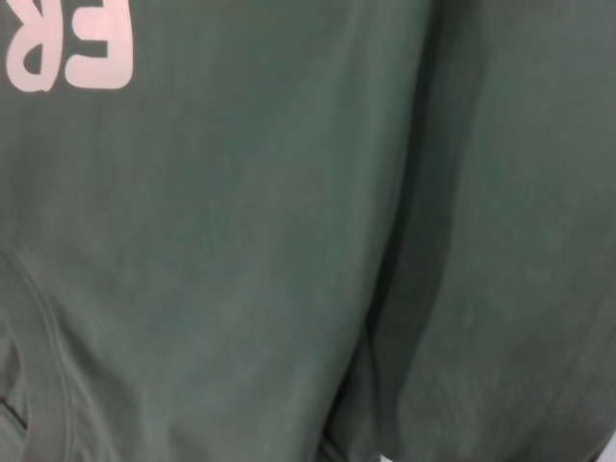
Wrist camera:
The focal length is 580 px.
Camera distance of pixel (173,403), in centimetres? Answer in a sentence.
The depth is 23.4 centimeters.
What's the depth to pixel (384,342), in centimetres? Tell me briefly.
Approximately 20.8 centimeters.
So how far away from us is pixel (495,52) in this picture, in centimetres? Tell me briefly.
Around 19.4 centimeters.
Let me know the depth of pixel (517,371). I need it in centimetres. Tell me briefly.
Maybe 19.2 centimeters.
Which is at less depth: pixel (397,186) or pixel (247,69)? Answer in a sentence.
It looks like pixel (397,186) is nearer.
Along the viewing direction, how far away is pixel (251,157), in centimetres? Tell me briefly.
Depth: 22.2 centimeters.
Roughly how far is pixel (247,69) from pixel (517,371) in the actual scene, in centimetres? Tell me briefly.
14.5 centimeters
